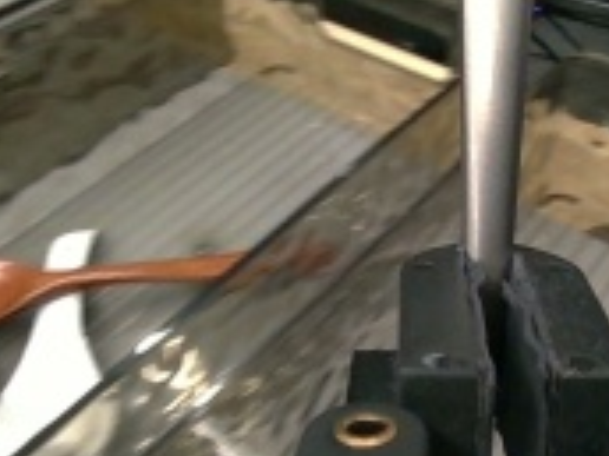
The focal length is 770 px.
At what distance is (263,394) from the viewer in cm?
22.2

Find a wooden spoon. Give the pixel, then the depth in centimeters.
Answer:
(15, 291), 30.4 centimeters

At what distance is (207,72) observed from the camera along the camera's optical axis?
1.440 feet

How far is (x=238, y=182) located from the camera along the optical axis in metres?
0.373

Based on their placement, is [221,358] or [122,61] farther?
[122,61]

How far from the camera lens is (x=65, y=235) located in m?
0.345

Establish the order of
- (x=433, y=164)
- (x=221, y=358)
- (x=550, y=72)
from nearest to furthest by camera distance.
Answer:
1. (x=221, y=358)
2. (x=433, y=164)
3. (x=550, y=72)

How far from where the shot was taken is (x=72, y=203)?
373 mm

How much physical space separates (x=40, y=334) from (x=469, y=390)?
256mm

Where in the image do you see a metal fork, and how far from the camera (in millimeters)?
[497,40], 79 millimeters

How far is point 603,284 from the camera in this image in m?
0.307

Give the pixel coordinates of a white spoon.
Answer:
(37,397)

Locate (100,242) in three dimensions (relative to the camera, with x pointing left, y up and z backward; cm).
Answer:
(8.8, -0.7, -35.4)

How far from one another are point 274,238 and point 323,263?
0.089 feet

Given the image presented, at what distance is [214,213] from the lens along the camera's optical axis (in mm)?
359

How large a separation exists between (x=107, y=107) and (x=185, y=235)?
91 millimetres

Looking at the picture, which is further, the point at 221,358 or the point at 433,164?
the point at 433,164

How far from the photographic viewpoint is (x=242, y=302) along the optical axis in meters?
0.238

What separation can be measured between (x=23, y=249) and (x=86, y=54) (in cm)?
9.5

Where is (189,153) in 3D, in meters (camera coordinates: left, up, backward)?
(0.055, 0.036, -0.392)
